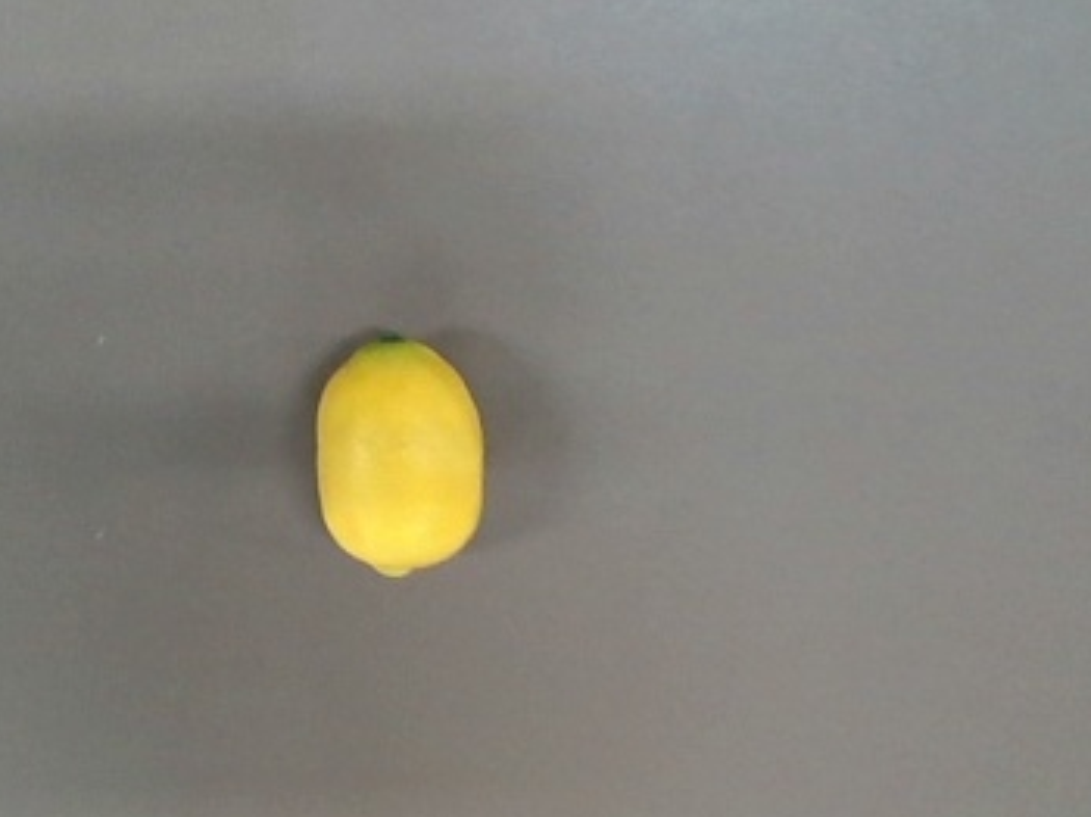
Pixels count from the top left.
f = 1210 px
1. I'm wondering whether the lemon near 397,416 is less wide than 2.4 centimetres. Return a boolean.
false
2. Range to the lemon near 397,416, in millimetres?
431 millimetres
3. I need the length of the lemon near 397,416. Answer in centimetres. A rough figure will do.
9 centimetres
